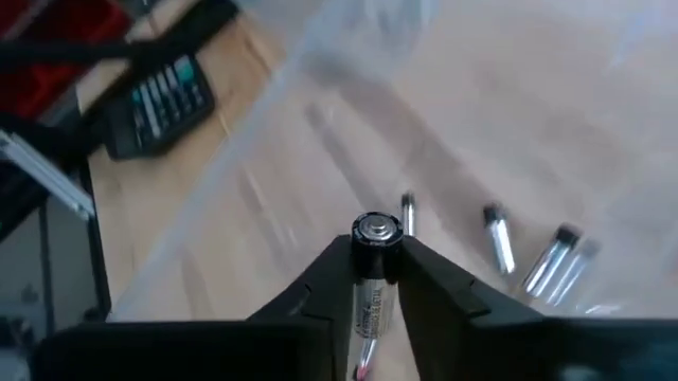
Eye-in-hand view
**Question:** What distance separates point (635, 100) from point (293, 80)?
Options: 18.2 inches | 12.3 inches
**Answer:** 12.3 inches

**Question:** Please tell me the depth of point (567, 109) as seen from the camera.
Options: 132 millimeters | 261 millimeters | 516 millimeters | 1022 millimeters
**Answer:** 261 millimeters

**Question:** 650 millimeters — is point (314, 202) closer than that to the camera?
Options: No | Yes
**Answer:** Yes

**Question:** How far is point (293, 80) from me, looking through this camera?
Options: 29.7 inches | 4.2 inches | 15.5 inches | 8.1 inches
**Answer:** 15.5 inches

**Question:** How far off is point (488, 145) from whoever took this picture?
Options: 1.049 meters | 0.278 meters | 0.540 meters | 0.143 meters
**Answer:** 0.278 meters

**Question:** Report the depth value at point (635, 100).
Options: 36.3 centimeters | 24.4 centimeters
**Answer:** 24.4 centimeters

